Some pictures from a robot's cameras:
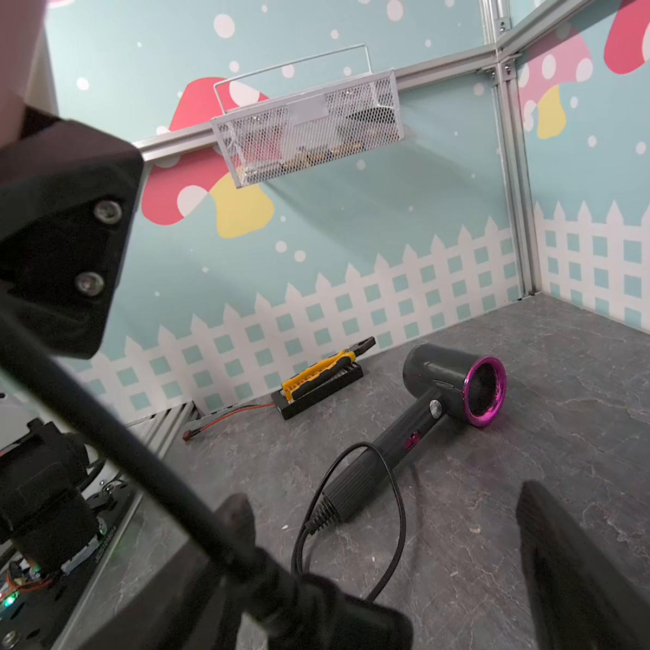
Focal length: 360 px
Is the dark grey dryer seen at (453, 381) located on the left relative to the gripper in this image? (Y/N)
N.
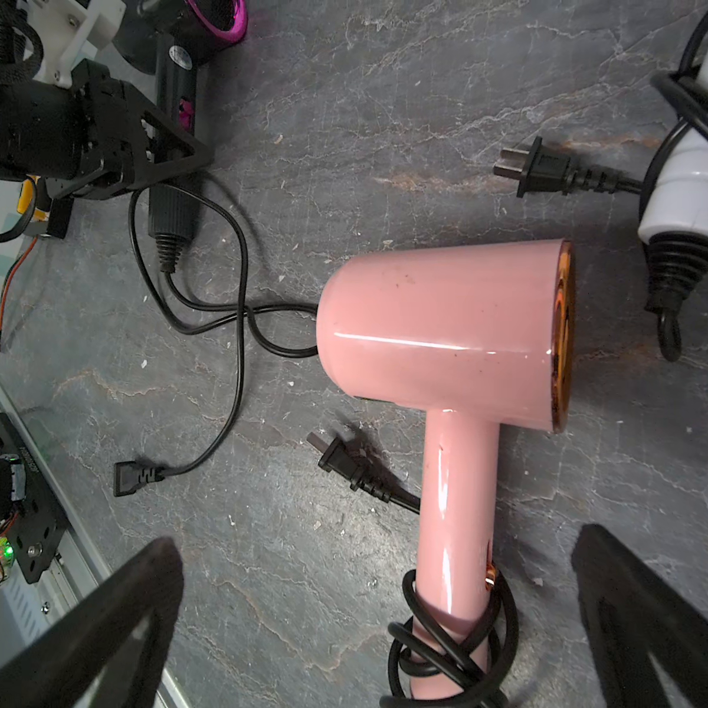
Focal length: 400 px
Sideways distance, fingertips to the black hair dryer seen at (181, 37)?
6.6 in left.
